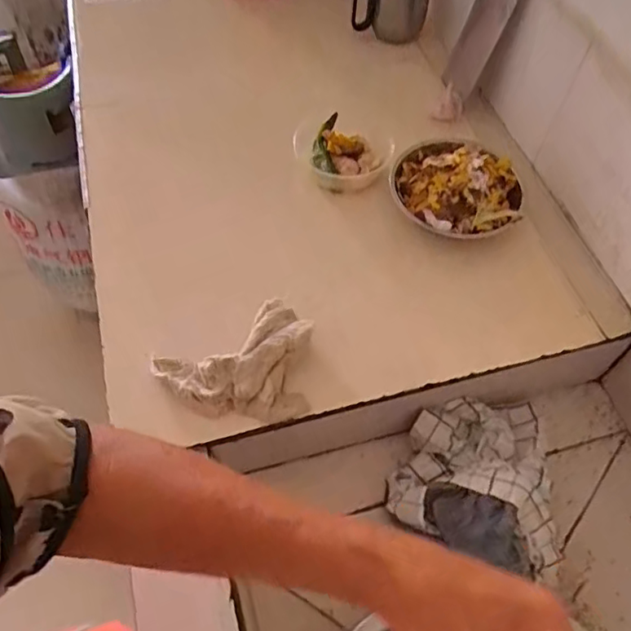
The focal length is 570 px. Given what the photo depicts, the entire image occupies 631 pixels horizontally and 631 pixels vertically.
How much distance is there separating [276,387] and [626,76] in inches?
22.10

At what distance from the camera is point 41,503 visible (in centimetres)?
28.8

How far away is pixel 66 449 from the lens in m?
0.296

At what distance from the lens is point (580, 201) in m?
0.817

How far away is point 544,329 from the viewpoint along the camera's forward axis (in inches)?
32.61

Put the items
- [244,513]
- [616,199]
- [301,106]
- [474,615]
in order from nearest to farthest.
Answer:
1. [474,615]
2. [244,513]
3. [616,199]
4. [301,106]

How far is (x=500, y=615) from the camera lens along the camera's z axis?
0.876ft

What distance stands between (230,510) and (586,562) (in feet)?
1.961

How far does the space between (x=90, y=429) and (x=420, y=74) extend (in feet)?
3.554

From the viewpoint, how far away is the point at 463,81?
3.341 feet

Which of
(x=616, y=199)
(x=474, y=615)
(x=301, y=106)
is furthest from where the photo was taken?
(x=301, y=106)

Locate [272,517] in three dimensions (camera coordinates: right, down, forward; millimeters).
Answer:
(-23, 106, 300)

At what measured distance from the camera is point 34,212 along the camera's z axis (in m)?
1.255

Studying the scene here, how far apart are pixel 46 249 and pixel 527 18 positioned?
44.76 inches

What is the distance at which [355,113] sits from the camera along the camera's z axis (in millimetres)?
1234

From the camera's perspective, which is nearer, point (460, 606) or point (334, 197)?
point (460, 606)

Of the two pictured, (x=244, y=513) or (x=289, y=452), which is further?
(x=289, y=452)

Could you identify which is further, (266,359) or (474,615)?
(266,359)

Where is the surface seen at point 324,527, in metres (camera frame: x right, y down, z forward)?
(0.004, 0.109, 0.293)

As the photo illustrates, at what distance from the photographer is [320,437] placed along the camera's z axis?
0.762 meters

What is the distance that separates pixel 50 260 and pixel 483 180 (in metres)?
1.043

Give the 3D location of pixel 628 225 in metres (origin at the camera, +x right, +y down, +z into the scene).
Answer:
(0.404, -0.116, 0.732)

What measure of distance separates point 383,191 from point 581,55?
0.313 m
